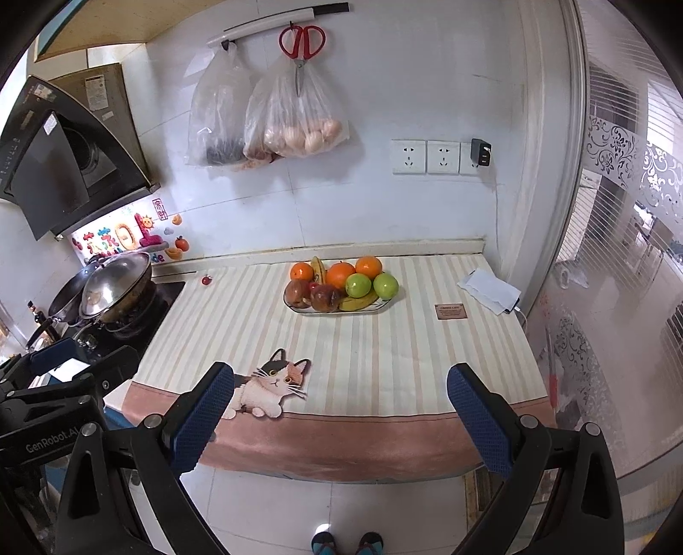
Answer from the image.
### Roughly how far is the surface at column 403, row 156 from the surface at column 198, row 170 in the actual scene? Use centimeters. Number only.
57.2

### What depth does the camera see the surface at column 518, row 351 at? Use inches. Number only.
19.1

